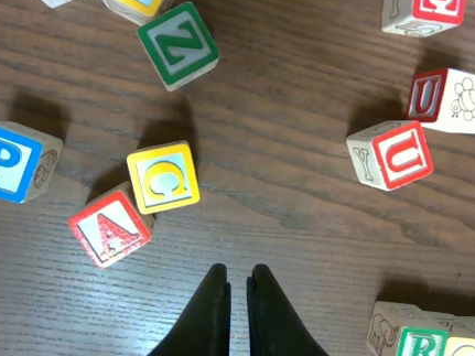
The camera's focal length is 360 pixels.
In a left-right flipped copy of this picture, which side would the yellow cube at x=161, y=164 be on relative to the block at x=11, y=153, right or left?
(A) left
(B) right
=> A
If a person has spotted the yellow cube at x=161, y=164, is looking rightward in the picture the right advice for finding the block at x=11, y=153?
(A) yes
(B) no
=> B
